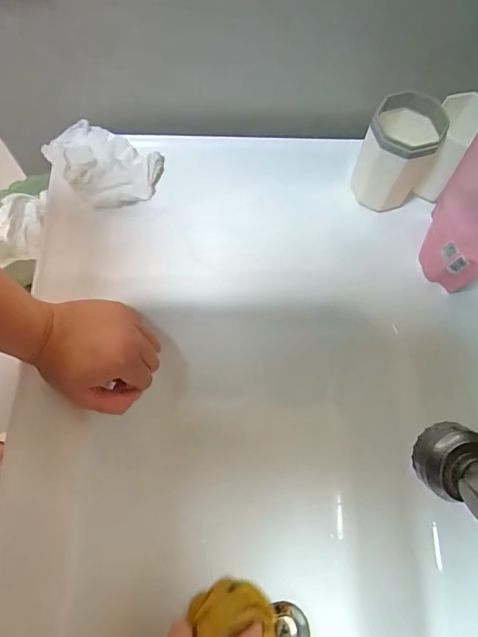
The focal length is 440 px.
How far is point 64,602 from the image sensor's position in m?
0.518

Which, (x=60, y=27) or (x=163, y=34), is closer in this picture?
(x=60, y=27)

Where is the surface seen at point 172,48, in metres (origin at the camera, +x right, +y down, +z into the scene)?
(-0.071, -0.289, 0.467)

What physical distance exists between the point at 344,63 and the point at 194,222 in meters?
0.256

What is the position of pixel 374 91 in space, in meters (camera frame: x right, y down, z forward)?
(0.156, -0.262, 0.503)

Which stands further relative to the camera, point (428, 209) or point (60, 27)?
point (428, 209)

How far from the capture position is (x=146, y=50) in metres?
0.469

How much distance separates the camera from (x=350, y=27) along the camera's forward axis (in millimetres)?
448

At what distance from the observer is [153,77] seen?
500 mm

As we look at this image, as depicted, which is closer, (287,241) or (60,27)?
(60,27)

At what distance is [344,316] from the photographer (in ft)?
1.540

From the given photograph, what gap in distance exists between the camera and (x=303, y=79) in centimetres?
50.6

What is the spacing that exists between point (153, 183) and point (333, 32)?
0.808 ft

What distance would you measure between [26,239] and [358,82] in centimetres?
46.0

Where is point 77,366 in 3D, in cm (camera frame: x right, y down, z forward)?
(-14.5, 4.3, 39.3)

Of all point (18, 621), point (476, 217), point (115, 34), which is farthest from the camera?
point (18, 621)

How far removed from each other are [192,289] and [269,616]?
1.356 feet

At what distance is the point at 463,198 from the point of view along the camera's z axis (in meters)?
0.402

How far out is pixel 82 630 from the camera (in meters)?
0.505

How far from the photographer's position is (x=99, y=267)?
615mm

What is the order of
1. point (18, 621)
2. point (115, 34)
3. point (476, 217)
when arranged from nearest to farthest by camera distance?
1. point (476, 217)
2. point (115, 34)
3. point (18, 621)

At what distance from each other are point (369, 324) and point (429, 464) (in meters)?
0.205

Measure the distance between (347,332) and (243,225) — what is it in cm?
20.9
